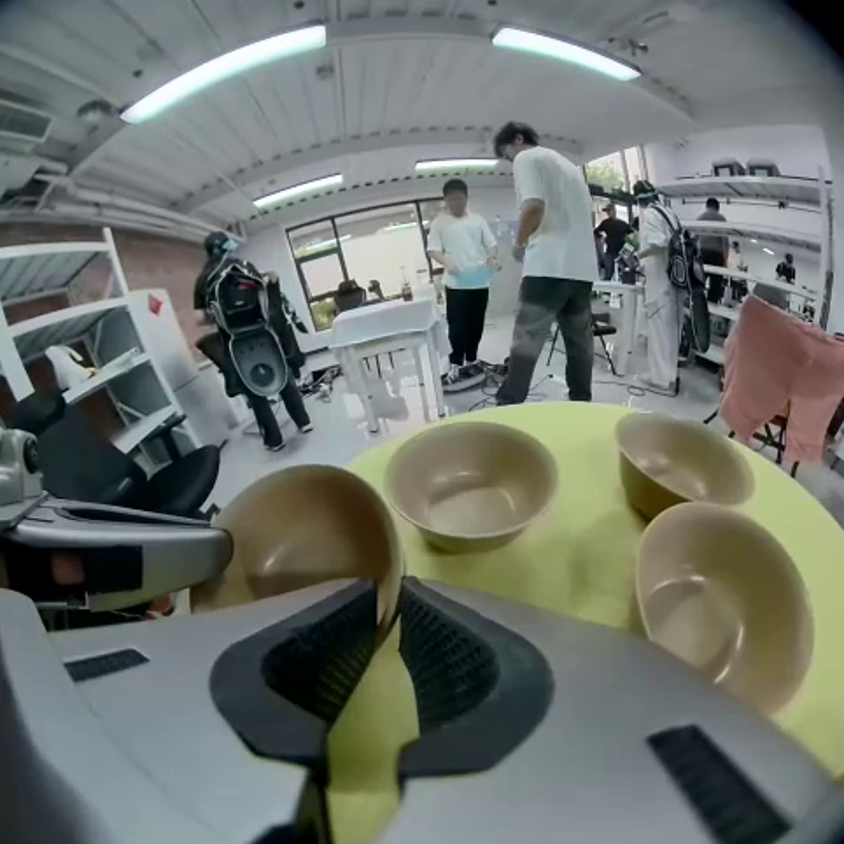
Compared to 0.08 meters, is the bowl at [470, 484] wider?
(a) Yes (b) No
(a) Yes
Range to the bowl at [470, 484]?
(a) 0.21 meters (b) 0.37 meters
(a) 0.21 meters
